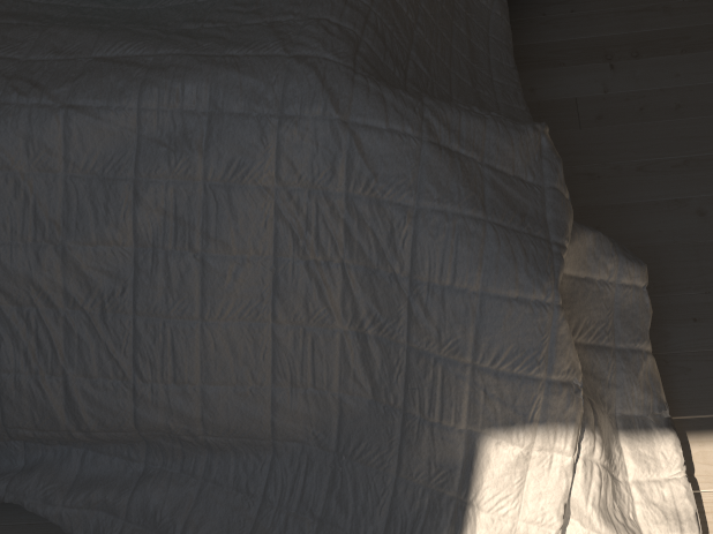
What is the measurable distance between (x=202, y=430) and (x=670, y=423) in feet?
1.82

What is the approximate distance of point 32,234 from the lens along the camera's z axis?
117 centimetres

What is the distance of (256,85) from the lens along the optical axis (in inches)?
44.1

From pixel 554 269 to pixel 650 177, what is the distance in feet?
2.11

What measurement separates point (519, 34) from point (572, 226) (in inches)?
38.7

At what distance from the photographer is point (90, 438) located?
1.26 metres

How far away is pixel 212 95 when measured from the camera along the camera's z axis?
113 centimetres

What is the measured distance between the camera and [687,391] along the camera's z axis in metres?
1.31

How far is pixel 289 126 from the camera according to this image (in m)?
1.11

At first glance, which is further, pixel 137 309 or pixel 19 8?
pixel 19 8

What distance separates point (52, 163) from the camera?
3.79ft

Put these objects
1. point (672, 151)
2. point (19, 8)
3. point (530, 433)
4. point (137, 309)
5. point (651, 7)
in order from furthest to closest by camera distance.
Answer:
point (651, 7) → point (672, 151) → point (19, 8) → point (137, 309) → point (530, 433)

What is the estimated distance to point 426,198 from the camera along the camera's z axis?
3.57 feet

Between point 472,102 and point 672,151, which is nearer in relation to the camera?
point 472,102

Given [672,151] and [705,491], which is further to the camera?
[672,151]

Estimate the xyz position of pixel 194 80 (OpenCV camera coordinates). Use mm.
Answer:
(-180, -208, 1129)

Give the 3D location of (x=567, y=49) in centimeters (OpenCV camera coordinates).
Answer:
(43, -44, 202)

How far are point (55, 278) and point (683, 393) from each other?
31.1 inches

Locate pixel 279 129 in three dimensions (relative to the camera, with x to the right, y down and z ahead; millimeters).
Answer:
(-84, -150, 1109)

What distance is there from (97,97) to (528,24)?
1.23 m

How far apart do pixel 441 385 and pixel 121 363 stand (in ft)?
1.23

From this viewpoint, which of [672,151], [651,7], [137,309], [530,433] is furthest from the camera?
[651,7]

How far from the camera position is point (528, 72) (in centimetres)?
198
